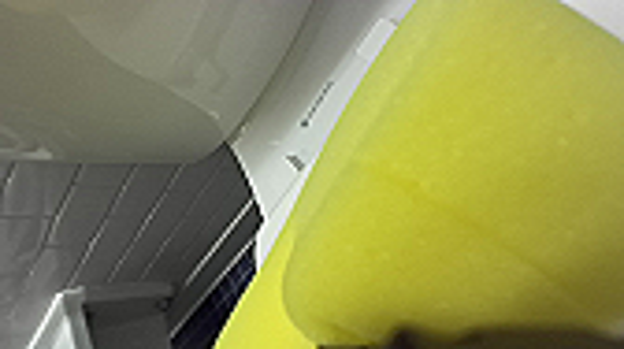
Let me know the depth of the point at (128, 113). 28.2 cm
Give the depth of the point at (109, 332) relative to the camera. 81.6 cm
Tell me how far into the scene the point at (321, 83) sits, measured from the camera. 30.3 cm
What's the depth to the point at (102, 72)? 24.6 cm
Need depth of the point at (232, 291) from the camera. 99.0 cm
